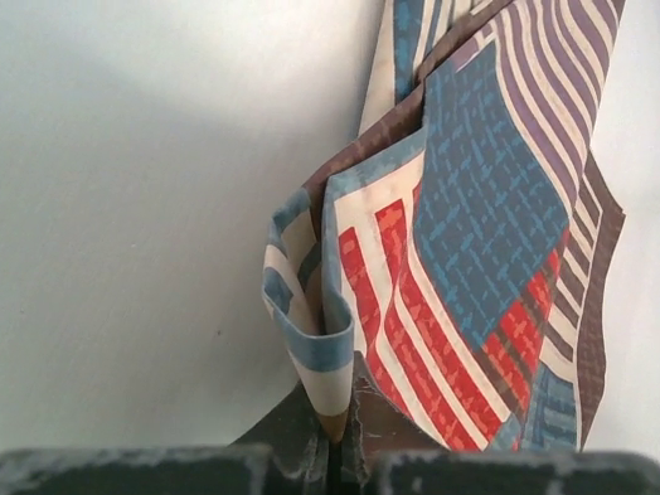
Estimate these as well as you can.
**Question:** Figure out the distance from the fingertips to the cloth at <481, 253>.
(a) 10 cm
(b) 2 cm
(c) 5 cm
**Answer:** a

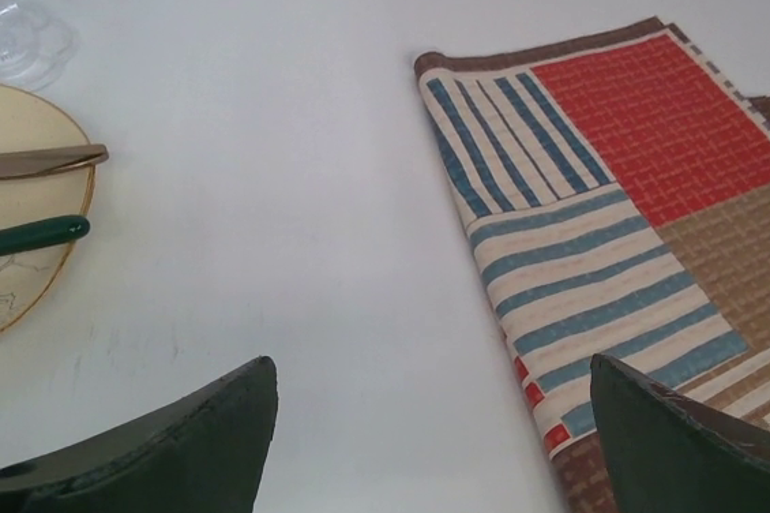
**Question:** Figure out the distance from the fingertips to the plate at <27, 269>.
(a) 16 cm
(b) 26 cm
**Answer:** b

